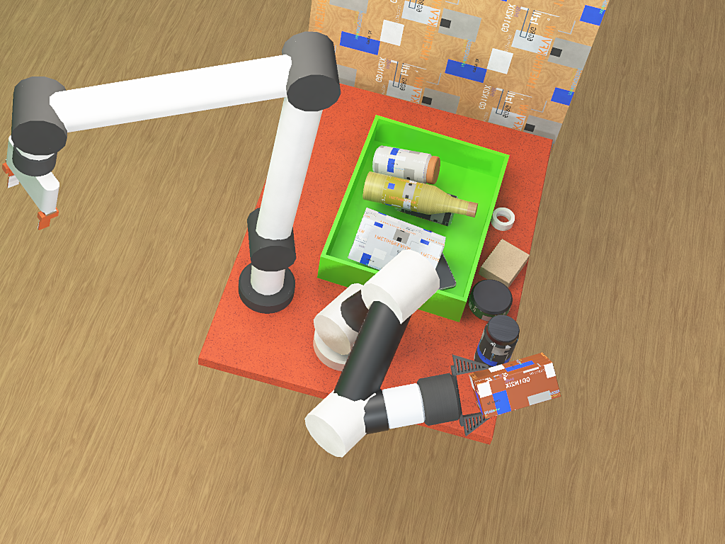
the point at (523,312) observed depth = 3.57 m
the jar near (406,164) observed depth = 2.51 m
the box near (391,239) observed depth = 2.40 m
